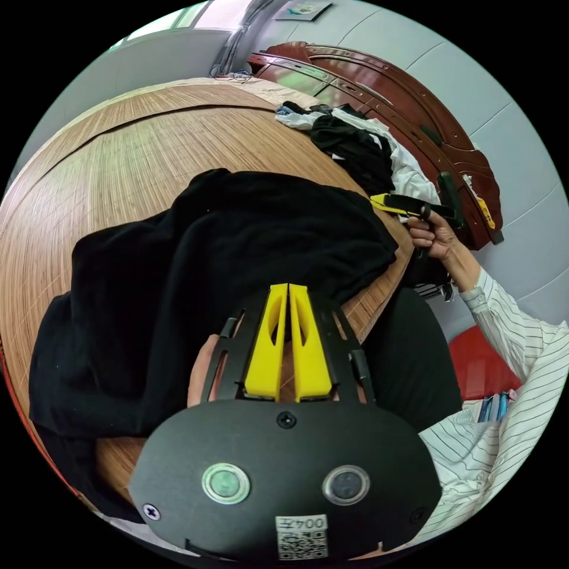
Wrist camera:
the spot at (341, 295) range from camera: 262 mm.
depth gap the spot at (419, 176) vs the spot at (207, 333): 299 mm.
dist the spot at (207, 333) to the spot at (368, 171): 686 mm.
